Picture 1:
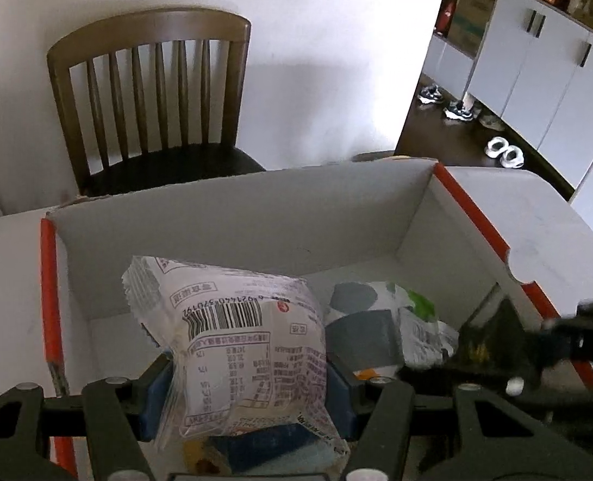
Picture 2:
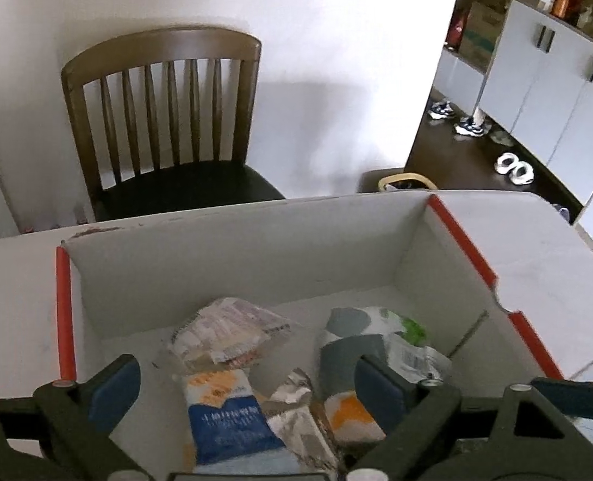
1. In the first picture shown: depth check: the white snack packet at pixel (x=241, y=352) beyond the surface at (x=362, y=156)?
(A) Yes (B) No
B
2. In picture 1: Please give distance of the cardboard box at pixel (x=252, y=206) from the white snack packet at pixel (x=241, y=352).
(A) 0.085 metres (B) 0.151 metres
B
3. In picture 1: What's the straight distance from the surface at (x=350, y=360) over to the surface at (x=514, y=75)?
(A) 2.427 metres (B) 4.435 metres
A
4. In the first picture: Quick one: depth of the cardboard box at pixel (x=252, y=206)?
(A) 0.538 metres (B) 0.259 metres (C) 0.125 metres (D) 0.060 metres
B
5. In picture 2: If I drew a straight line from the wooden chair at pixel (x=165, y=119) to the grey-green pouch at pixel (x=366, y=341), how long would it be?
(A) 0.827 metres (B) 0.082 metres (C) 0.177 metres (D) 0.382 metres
A
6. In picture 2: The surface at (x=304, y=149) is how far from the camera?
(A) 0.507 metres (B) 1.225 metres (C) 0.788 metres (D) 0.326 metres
B
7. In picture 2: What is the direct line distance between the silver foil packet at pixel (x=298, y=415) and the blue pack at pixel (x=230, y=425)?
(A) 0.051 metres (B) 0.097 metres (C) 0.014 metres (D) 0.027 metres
A
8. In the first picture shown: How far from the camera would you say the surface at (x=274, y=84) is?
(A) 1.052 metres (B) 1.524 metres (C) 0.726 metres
A
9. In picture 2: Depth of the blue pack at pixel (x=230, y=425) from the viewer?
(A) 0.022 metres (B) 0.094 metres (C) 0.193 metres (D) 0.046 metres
C
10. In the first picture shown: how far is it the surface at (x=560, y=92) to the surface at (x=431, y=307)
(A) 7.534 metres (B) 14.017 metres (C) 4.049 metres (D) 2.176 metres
D
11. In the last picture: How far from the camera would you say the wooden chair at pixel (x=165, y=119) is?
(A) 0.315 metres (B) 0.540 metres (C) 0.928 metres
C
